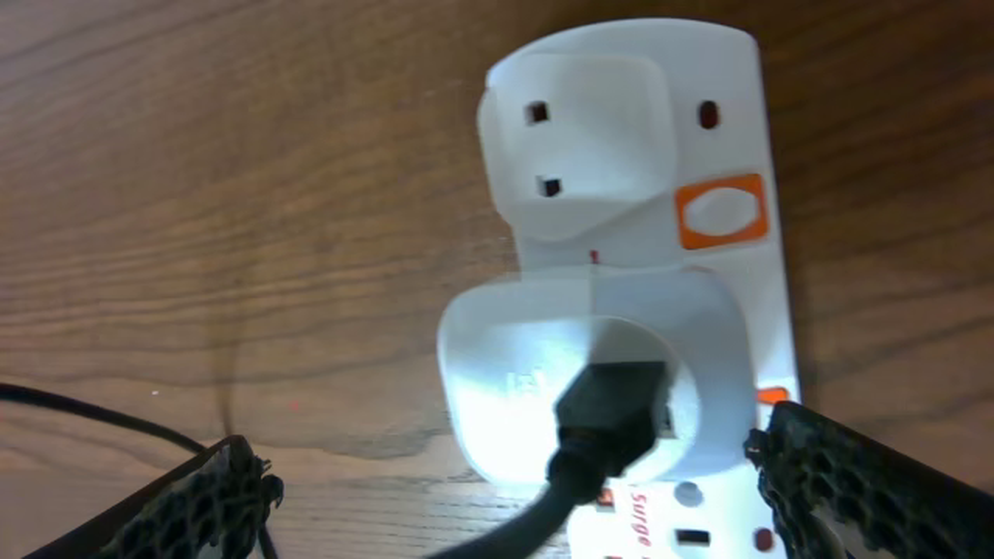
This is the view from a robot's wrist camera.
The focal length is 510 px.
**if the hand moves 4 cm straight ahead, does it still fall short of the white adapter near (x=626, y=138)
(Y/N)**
Y

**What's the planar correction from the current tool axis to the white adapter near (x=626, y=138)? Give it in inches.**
right by 1.3 in; up by 2.0 in

